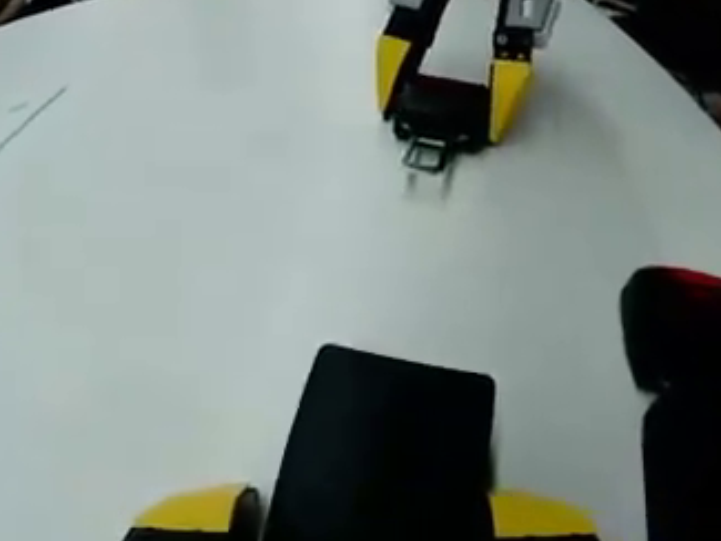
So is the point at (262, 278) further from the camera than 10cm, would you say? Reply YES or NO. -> YES
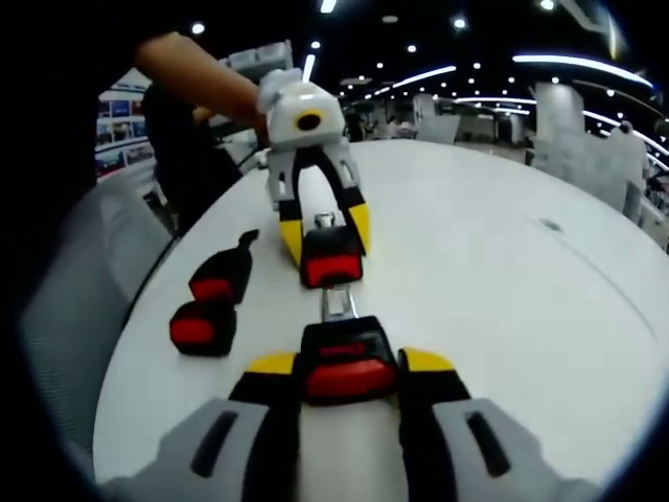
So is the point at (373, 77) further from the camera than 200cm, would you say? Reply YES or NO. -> YES
